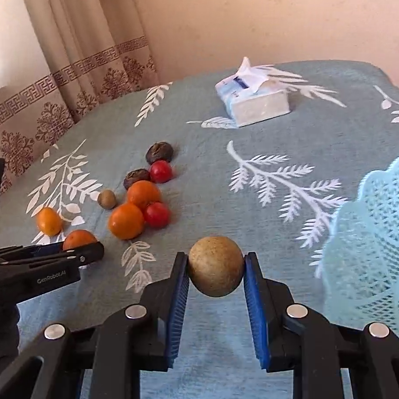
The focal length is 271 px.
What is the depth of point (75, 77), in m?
0.682
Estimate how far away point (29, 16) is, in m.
0.483
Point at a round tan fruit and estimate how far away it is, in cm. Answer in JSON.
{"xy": [216, 266], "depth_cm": 11.1}
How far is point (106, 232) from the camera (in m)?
0.304
